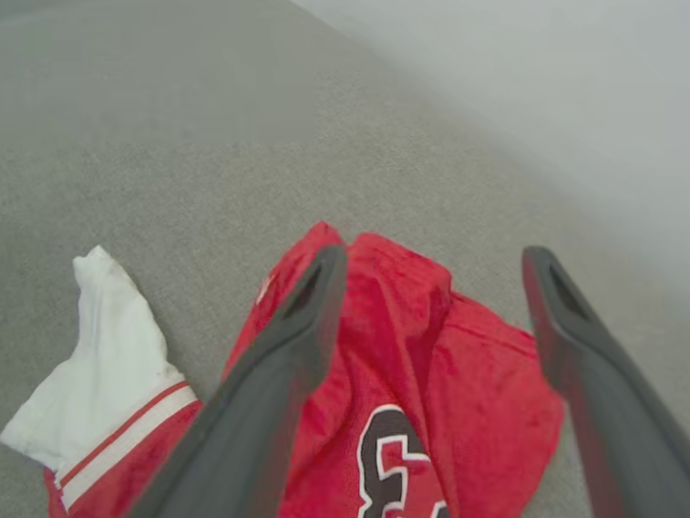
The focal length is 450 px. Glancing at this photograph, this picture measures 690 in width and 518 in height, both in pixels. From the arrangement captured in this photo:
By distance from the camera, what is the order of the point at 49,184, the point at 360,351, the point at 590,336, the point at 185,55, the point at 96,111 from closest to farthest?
the point at 590,336, the point at 360,351, the point at 49,184, the point at 96,111, the point at 185,55

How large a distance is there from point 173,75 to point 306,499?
1.357ft

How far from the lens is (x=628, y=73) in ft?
1.42

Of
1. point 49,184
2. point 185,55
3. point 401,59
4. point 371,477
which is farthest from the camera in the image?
point 401,59

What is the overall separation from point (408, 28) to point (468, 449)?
0.63 meters

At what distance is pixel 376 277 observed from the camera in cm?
29.0

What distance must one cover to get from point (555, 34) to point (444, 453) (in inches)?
19.11

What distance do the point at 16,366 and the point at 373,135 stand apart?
325 mm

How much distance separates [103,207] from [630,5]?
0.53m

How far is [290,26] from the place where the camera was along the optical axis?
568 mm

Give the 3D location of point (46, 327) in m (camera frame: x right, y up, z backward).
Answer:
(-0.189, -0.043, -0.321)

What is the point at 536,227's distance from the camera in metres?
0.39

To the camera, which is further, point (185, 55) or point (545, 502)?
point (185, 55)

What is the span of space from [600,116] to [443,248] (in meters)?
0.31

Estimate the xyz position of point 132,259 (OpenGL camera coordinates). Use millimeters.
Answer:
(-148, 0, -345)

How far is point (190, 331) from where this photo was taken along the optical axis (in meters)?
0.32

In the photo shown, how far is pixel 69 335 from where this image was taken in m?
0.32

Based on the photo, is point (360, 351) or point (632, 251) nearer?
point (360, 351)

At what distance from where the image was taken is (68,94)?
0.45 meters

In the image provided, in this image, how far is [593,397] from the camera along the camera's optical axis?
6.8cm

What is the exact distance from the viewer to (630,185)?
49.4cm

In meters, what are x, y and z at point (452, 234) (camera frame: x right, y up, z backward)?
(0.092, 0.021, -0.372)

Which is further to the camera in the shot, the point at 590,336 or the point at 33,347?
the point at 33,347
